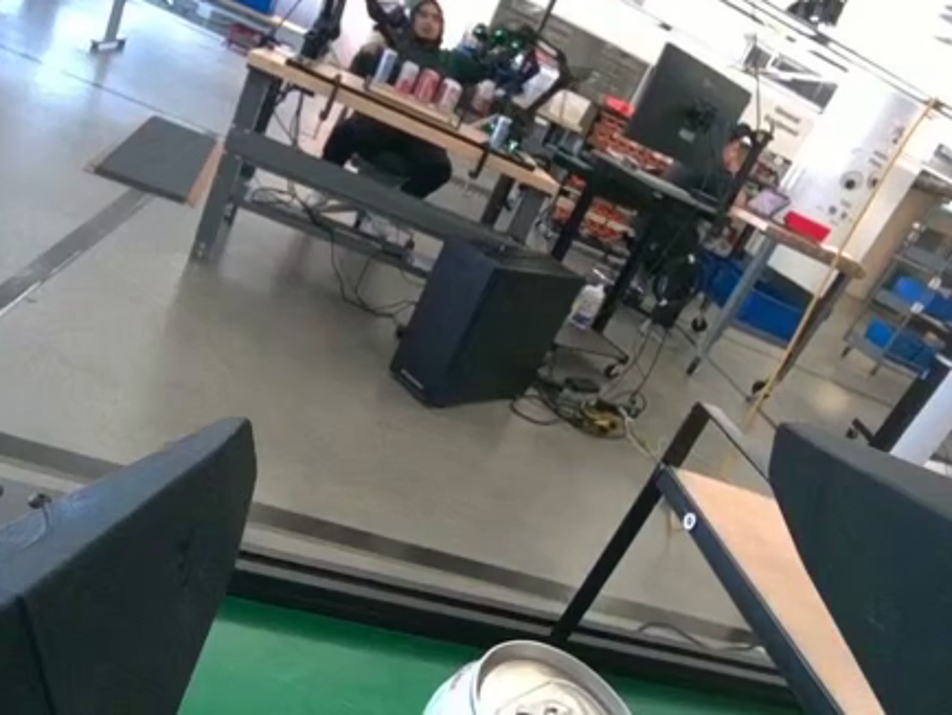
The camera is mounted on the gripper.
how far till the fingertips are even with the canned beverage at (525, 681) 0.181 meters forward.
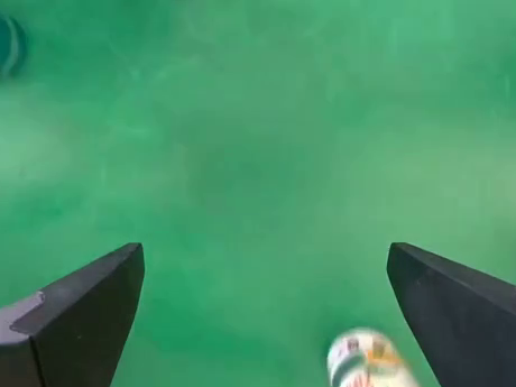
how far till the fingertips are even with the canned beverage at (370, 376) 0.093 meters forward.
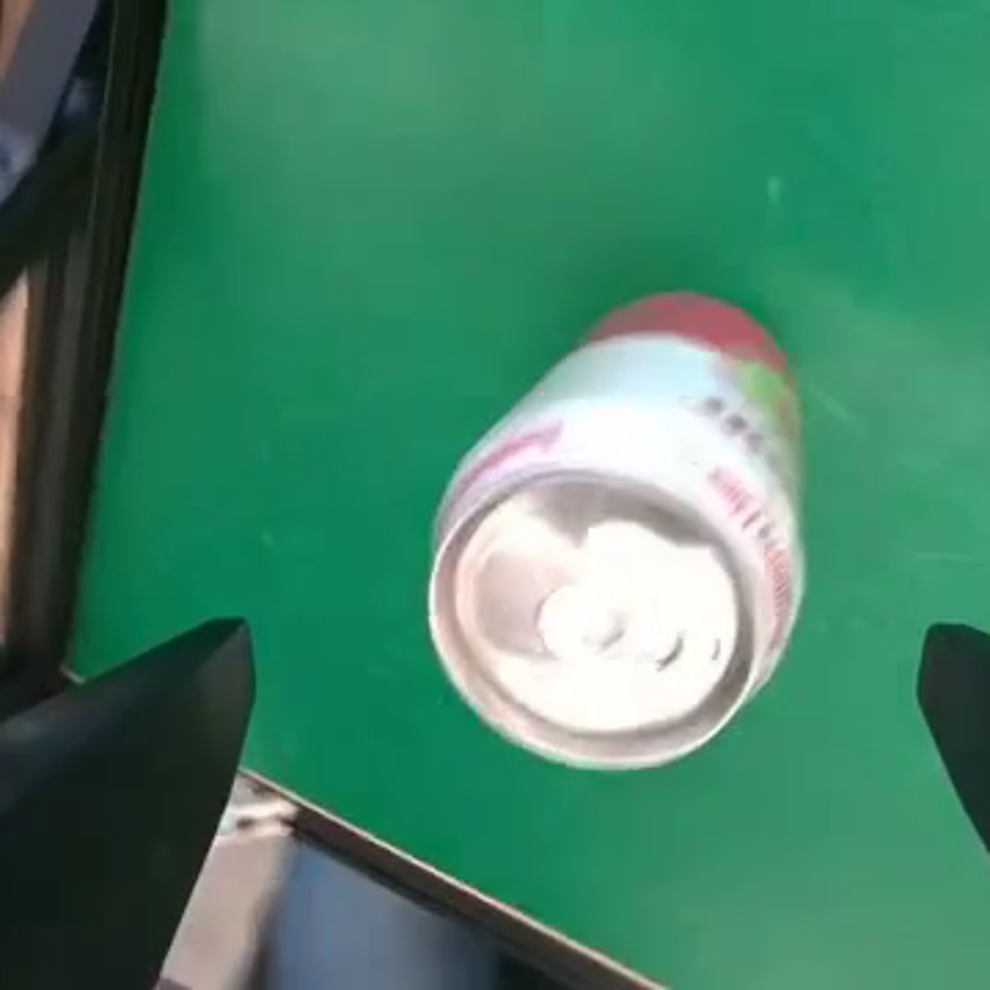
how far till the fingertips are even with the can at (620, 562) 0.045 meters forward.
